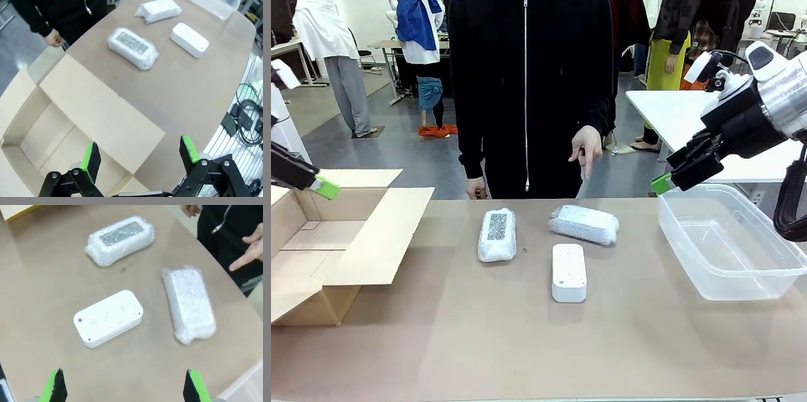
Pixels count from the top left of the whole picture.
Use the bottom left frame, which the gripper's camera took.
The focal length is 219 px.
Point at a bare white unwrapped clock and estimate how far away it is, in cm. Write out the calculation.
Location: (109, 317)
Endpoints: (79, 333), (140, 302)
Apparent span = √((140 − 79)² + (333 − 302)²) = 68 px
True span ≈ 13.6 cm
Depth = focal length × true span ÷ apparent span = 219 × 13.6 ÷ 68 = 43.8 cm
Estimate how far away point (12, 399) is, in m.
0.541
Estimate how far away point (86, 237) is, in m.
0.569
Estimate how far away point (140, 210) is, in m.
0.611
